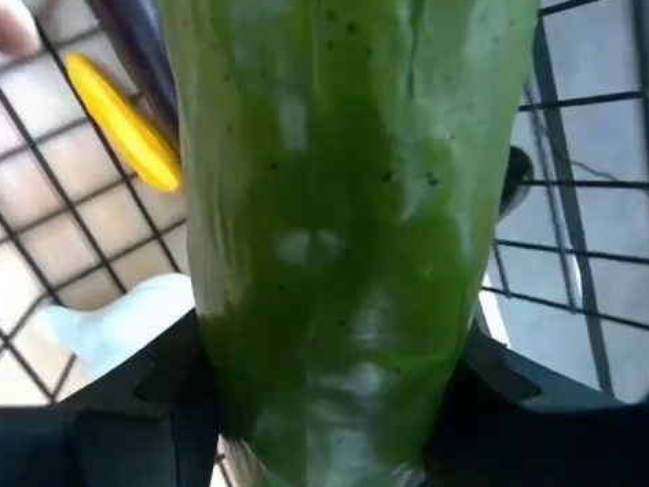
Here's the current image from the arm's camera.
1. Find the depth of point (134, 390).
approximately 5.9cm
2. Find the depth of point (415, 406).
approximately 7.3cm
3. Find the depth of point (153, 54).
approximately 15.0cm
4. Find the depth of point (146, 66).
approximately 15.3cm
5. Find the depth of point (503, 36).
approximately 5.3cm
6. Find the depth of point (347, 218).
approximately 5.6cm
